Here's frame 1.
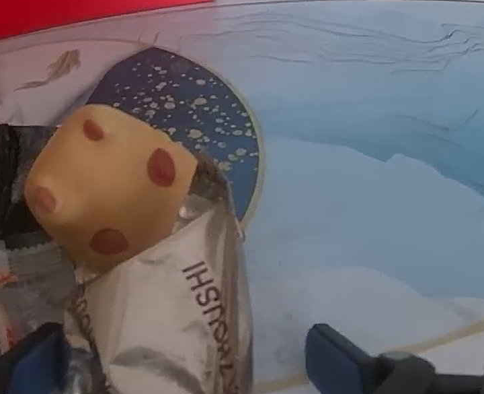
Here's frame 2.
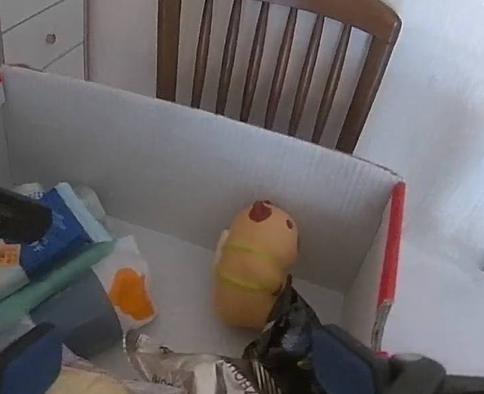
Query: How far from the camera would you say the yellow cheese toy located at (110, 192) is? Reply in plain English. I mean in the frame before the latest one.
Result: Close to 0.136 m.
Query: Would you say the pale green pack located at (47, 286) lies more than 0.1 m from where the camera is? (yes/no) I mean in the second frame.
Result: Yes.
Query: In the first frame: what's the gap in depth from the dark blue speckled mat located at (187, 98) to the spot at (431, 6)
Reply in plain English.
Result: The spot at (431, 6) is 0.118 m farther back.
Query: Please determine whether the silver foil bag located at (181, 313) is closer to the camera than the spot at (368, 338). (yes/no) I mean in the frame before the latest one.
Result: Yes.
